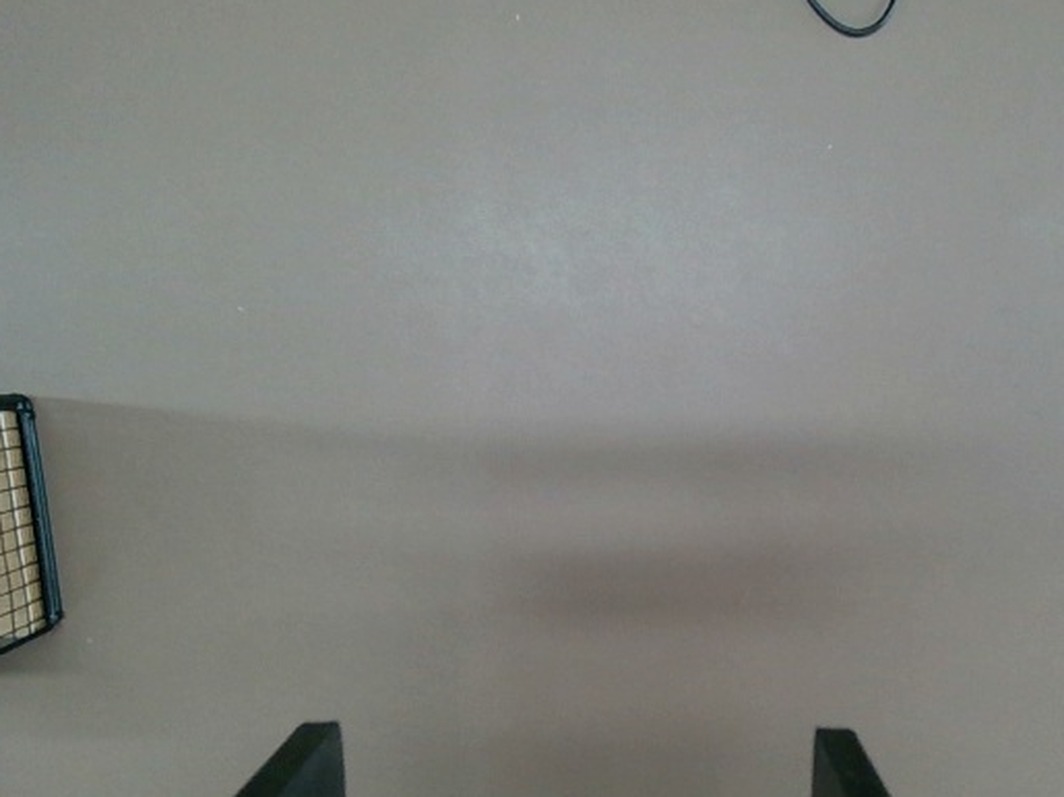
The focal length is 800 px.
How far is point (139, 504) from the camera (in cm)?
52.7
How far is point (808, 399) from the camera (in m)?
0.522
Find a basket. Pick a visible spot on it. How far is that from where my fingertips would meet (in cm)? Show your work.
Where the fingertips would meet: at (586, 748), depth: about 16.4 cm
Basket: at (13, 529), depth: about 51.0 cm
Ahead = object depth - fingertip depth = 51.0 - 16.4 = 34.6 cm
Right of the fingertips: about -39.3 cm
Down from the fingertips: about -1.3 cm
Distance = sqrt(ahead^2 + right^2 + down^2) = sqrt(34.6^2 + (-39.3)^2 + (-1.3)^2) = 52.4 cm
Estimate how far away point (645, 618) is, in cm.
54.1
